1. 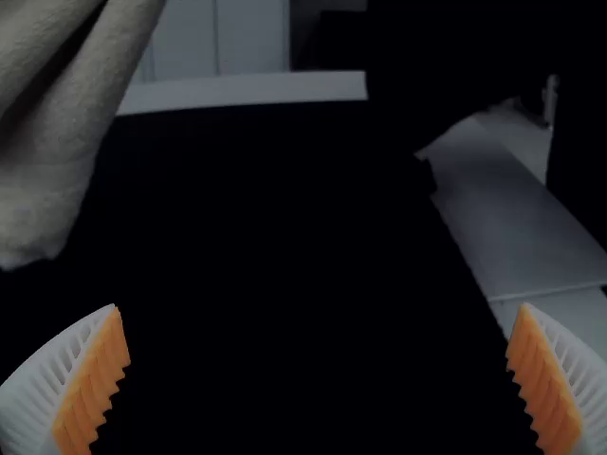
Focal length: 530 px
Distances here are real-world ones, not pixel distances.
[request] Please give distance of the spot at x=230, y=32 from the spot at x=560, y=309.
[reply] My estimate is 3.392 m.
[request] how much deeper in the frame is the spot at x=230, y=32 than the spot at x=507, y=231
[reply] Looks like 2.824 m.
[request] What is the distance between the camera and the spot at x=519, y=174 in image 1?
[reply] That's 0.683 m.
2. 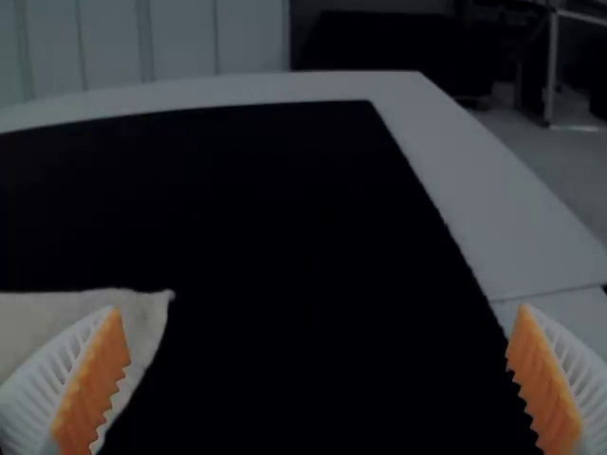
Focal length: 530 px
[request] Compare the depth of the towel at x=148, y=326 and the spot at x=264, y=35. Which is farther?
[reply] The more distant is the spot at x=264, y=35.
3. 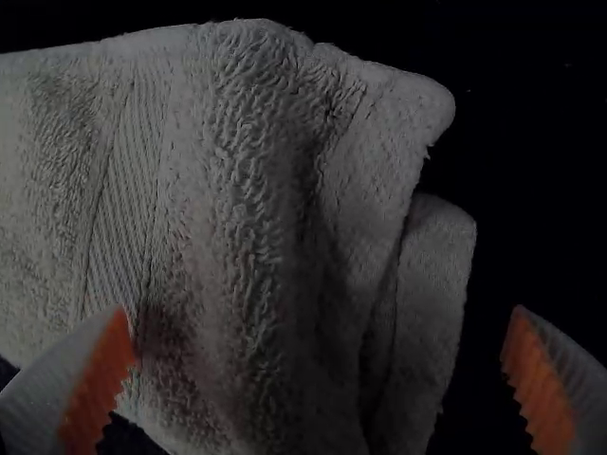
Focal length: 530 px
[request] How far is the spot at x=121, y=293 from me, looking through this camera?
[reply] The camera is 0.121 m from the spot at x=121, y=293.
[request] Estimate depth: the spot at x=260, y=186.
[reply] The depth is 0.105 m.
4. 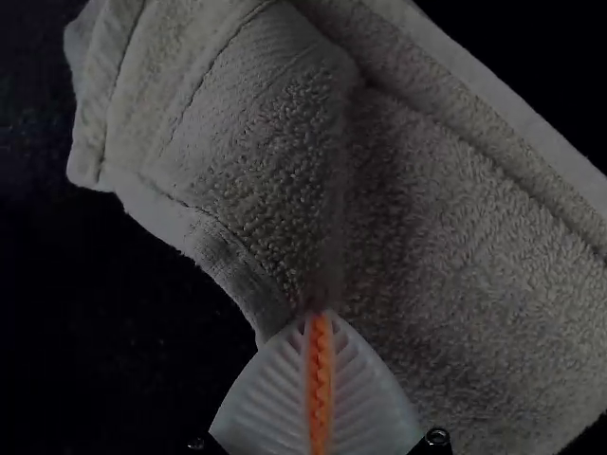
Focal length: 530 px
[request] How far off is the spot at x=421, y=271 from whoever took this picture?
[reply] I'd estimate 0.152 m.
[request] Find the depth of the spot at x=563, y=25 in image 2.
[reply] Roughly 2.959 m from the viewpoint.
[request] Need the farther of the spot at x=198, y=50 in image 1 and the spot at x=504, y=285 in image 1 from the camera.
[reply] That's the spot at x=198, y=50 in image 1.
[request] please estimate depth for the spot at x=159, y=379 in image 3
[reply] 0.121 m from the camera.
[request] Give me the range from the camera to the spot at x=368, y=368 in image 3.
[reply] 0.116 m from the camera.
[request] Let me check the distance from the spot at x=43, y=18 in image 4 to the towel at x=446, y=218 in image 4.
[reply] I'd say 0.274 m.
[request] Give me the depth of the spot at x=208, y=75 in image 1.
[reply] 3.540 m or so.
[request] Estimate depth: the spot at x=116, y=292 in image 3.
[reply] Looks like 0.122 m.
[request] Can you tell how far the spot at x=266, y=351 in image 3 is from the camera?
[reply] It's roughly 0.109 m from the lens.
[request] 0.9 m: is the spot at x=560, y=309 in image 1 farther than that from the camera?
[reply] no
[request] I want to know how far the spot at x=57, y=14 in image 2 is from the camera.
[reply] I'd say 3.074 m.
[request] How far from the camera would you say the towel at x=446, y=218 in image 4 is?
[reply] I'd say 0.150 m.
